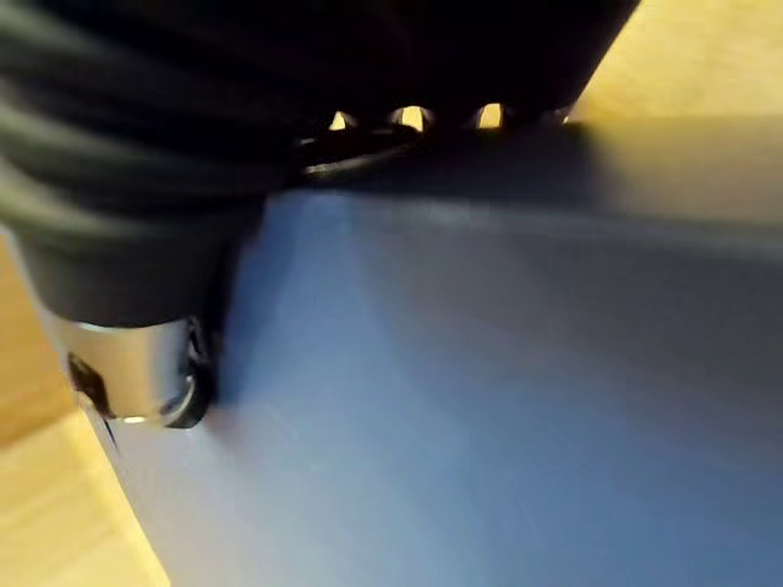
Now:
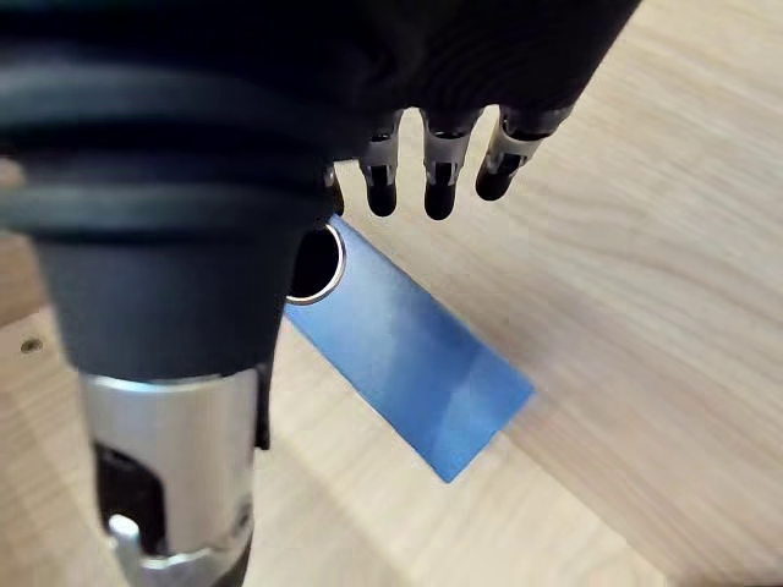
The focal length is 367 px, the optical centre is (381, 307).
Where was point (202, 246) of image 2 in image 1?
on the gripper
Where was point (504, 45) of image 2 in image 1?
on the gripper
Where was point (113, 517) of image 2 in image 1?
on the gripper
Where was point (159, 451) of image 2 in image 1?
moved
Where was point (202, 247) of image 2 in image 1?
on the gripper
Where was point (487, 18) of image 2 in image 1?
on the gripper
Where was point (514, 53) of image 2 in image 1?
on the gripper
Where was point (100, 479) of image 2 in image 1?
on the gripper
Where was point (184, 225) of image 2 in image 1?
on the gripper
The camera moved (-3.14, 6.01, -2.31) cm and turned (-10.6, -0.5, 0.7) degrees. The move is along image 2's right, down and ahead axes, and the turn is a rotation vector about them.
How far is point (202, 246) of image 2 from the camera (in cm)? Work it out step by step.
In image 1: it moves with the camera, so can't triangulate
Depth ≈ 4.5 cm
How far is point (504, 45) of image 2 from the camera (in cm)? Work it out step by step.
In image 1: it moves with the camera, so can't triangulate
Depth ≈ 5.4 cm
